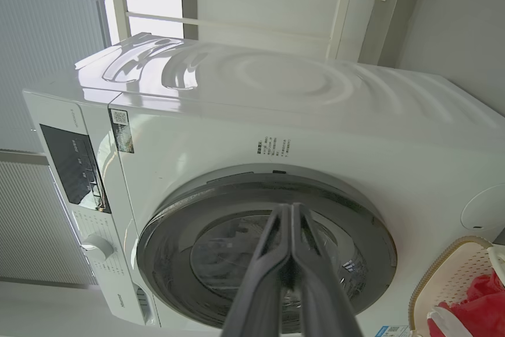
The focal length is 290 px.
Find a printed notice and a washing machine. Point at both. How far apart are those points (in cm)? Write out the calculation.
Printed notice: pixel (273, 146), depth ≈ 43.1 cm
Washing machine: pixel (198, 132), depth ≈ 41.9 cm
Offset in the image plane ≈ 11.1 cm
Depth offset = 43.1 - 41.9 = 1.2 cm
Distance = sqrt(offset in the image plane^2 + depth offset^2) = sqrt(11.1^2 + 1.2^2) = 11.2 cm
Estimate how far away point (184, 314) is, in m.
0.641
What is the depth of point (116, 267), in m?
0.611
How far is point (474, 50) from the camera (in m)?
0.701
